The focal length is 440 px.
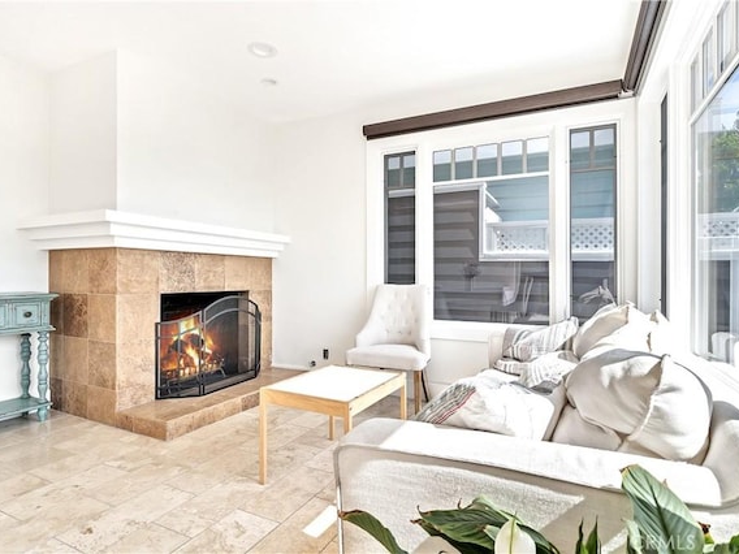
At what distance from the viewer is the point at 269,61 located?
129 inches

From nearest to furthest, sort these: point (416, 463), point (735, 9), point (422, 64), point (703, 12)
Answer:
point (416, 463), point (735, 9), point (703, 12), point (422, 64)

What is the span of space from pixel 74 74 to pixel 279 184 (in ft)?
6.36

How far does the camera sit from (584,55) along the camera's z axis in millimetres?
3185

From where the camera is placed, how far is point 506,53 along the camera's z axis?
3167mm

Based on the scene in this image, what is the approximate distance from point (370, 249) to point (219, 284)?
1.41 m

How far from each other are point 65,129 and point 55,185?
17.3 inches

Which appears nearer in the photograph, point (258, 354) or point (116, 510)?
point (116, 510)

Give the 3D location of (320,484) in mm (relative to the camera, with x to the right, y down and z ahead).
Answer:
(-249, 1055, 2225)

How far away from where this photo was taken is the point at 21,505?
1.98 metres

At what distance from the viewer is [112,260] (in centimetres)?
303

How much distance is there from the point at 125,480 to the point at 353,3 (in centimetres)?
291

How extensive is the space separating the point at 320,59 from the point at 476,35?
1.11 meters

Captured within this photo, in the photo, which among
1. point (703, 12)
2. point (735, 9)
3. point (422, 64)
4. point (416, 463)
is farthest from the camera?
point (422, 64)

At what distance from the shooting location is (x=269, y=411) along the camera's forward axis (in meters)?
3.44

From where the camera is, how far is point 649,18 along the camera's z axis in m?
2.22

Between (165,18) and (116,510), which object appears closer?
(116,510)

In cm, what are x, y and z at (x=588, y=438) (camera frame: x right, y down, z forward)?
(57, 42, 115)

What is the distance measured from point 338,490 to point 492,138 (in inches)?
128

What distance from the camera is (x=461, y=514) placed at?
0.74 m

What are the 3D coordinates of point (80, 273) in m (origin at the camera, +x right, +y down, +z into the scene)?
(-2.14, -0.02, 3.19)

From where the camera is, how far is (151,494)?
208 centimetres

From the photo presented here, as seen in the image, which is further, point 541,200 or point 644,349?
point 541,200
